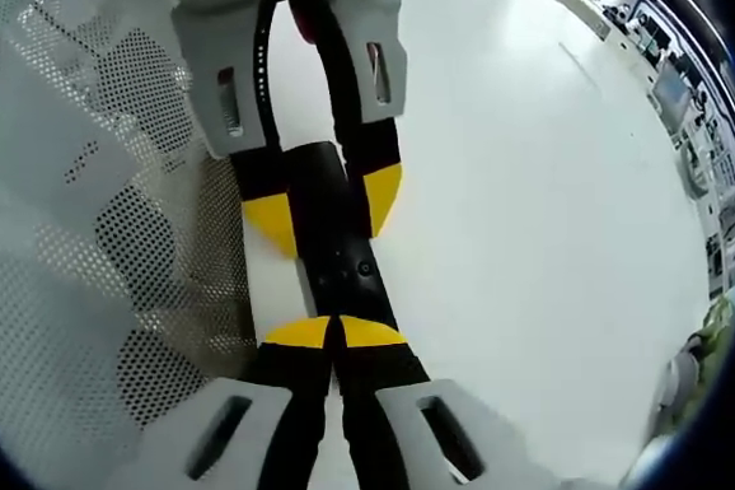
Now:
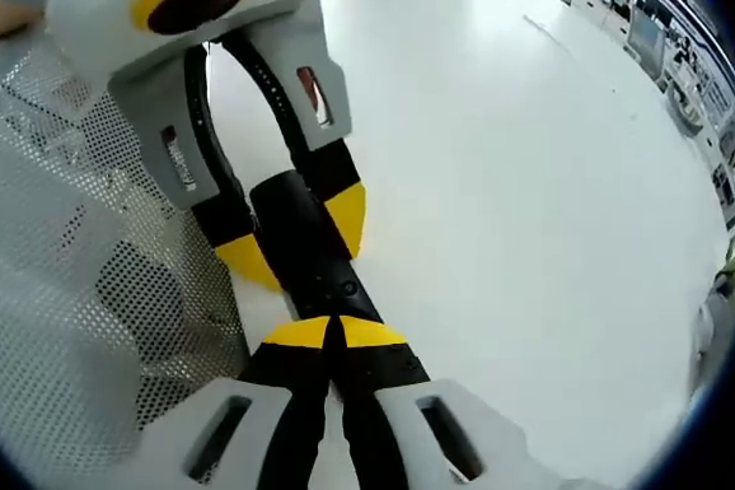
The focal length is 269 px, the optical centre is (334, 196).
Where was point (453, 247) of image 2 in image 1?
[465, 244]
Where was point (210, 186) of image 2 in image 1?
[257, 136]
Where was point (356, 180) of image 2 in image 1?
[397, 160]
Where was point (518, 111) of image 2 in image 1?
[539, 131]
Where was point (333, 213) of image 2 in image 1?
[368, 188]
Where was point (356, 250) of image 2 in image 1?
[378, 230]
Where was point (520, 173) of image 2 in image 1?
[533, 189]
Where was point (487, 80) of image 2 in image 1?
[515, 95]
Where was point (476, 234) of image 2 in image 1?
[486, 237]
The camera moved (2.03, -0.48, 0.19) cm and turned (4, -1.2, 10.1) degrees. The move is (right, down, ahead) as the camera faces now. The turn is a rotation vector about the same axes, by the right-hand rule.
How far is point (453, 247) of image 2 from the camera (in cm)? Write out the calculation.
In image 1: (465, 244)
Lens distortion: too large to triangulate
Depth ≈ 15.2 cm
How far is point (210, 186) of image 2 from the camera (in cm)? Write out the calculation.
In image 1: (257, 136)
Lens distortion: too large to triangulate
Depth ≈ 10.3 cm
